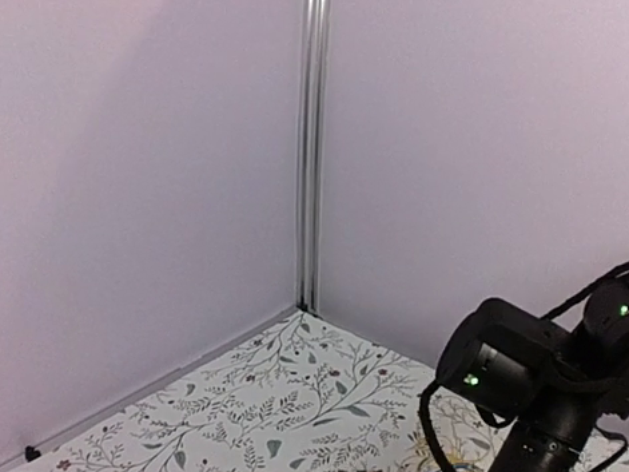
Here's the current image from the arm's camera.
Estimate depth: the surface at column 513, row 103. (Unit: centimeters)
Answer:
55.0
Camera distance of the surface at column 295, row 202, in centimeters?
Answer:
80.9
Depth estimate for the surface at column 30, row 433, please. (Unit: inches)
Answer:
19.2
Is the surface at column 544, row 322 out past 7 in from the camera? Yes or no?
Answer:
Yes.
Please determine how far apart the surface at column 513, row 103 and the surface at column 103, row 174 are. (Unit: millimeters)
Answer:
531
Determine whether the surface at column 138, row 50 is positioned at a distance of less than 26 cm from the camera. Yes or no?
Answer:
No.
